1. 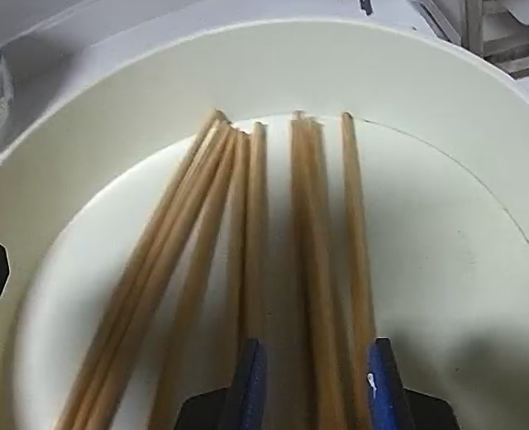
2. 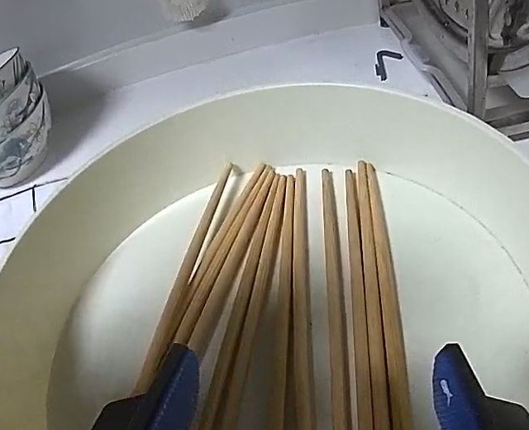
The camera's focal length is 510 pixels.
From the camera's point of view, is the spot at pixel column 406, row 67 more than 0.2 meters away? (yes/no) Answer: Yes.
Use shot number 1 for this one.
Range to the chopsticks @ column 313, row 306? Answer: 0.205 meters.
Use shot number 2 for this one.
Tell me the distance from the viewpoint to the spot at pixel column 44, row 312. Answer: 0.276 meters.
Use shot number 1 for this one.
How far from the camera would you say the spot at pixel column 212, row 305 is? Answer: 0.223 meters.
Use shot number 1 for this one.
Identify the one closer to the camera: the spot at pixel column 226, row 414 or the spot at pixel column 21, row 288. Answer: The spot at pixel column 226, row 414.
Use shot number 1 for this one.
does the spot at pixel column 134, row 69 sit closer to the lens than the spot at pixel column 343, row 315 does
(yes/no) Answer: No.
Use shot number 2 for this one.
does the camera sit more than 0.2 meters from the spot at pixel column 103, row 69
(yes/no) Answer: Yes.
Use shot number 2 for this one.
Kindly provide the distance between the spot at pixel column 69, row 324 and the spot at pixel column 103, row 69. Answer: 0.309 meters.
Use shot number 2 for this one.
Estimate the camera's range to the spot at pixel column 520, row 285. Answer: 0.235 meters.
